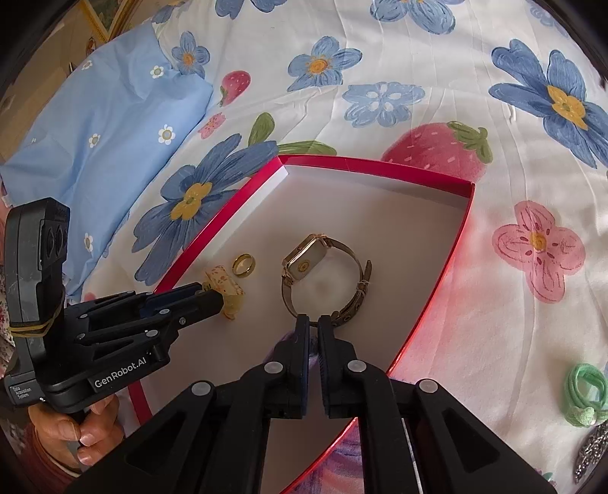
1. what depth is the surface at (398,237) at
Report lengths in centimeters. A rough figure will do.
16 cm
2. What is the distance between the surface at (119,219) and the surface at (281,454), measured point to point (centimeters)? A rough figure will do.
56 cm
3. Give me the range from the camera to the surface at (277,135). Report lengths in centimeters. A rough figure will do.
31 cm
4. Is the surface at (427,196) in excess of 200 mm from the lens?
Nope
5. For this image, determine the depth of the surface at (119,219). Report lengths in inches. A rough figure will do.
16 in
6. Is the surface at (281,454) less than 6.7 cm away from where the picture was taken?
Nope
